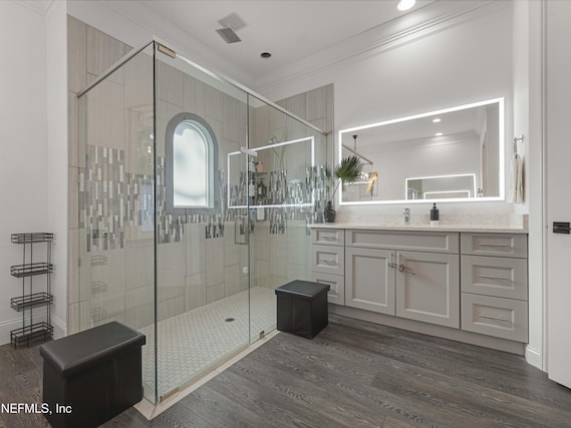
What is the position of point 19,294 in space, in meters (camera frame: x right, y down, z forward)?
(-2.25, 0.68, 2.24)

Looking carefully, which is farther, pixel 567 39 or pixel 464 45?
pixel 464 45

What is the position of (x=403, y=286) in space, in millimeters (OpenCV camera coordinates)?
(1032, 631, 2364)

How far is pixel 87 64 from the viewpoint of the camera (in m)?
2.22

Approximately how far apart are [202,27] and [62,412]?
11.1ft

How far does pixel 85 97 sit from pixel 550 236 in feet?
11.2

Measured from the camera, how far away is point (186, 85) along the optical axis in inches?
72.3

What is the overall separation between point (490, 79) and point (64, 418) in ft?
12.5

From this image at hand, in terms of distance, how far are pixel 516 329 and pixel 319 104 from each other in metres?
2.96

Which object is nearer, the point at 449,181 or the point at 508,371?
the point at 508,371

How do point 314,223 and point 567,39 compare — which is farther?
point 314,223

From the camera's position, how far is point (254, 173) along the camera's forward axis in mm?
2422

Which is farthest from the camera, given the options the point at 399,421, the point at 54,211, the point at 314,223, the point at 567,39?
the point at 314,223

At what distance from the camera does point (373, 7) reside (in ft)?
8.74

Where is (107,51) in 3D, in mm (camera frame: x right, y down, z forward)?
(-1571, -1437, 2360)

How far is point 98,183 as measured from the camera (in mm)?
2022

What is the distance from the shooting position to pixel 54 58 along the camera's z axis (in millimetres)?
2265

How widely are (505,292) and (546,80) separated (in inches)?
56.1

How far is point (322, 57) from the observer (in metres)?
3.37

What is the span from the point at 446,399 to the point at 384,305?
96cm

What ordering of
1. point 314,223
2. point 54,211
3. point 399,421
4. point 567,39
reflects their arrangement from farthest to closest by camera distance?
1. point 314,223
2. point 54,211
3. point 567,39
4. point 399,421

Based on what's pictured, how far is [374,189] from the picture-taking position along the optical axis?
3.04 meters

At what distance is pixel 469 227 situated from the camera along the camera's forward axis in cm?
224
